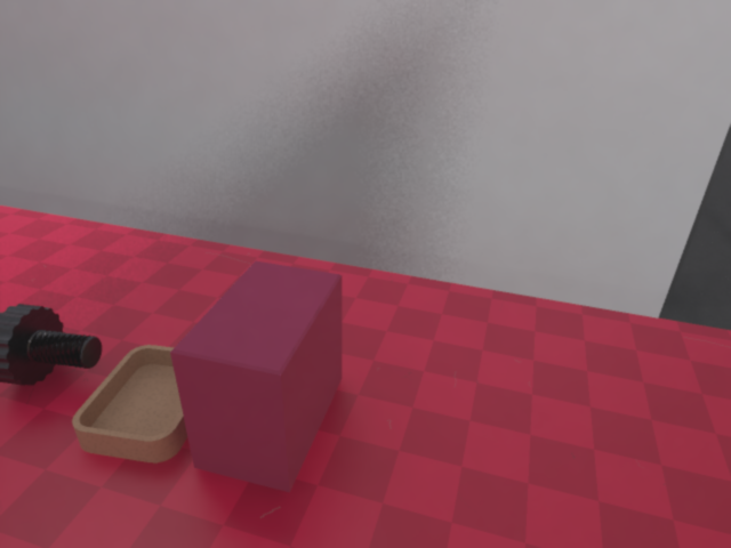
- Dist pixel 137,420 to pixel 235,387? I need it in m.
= 0.100
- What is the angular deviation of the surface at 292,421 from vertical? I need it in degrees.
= 0
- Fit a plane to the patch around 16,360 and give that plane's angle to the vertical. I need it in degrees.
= 0
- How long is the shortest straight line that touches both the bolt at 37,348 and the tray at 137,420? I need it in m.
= 0.014
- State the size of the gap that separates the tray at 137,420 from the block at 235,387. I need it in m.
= 0.014
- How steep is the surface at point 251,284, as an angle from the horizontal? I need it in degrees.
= 0
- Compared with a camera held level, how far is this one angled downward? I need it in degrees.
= 31
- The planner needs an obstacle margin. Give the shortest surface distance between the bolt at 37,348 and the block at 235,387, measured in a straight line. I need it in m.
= 0.088
